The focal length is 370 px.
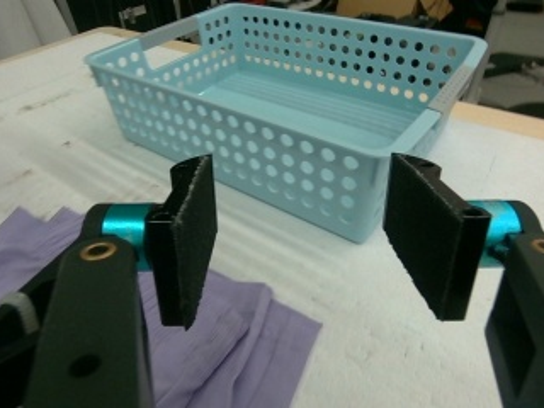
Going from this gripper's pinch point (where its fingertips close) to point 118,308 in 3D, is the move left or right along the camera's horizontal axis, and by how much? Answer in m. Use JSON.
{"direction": "left", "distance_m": 0.033}

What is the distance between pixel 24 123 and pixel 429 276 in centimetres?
46.9

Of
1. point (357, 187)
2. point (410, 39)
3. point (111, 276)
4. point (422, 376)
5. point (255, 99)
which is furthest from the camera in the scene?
point (255, 99)

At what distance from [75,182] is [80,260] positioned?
294mm

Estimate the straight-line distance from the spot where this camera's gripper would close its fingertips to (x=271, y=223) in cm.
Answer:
16.5

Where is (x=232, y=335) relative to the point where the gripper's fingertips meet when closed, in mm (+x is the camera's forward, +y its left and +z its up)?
(86, 30, -64)

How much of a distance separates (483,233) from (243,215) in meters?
0.221

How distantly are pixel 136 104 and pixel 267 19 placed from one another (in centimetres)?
20.9

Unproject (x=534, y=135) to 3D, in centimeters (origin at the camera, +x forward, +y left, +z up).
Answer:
(35.6, -25.5, 6.7)

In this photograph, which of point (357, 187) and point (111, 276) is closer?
point (111, 276)

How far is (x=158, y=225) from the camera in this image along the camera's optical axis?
0.243 feet

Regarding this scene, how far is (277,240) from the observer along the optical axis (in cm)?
26.4

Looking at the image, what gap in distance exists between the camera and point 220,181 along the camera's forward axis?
312 millimetres

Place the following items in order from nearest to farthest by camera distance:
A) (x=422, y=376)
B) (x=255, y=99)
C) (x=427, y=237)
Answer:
(x=427, y=237) → (x=422, y=376) → (x=255, y=99)

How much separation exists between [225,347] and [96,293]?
0.147 meters

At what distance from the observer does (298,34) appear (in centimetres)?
41.6

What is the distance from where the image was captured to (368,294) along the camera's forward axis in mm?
227

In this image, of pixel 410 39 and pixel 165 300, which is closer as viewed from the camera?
pixel 165 300

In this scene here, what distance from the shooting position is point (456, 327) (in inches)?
8.20

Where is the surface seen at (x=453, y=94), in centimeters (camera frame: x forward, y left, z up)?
(25.1, -12.4, 7.5)

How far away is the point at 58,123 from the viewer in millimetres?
410

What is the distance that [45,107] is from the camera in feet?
1.449

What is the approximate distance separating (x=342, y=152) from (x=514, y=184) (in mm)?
179

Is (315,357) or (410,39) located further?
(410,39)

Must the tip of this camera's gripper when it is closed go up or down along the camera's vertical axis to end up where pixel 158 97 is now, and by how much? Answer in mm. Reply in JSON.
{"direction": "up", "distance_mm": 90}

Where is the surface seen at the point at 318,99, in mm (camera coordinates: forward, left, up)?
(416, -53, 118)

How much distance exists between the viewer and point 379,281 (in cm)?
23.4
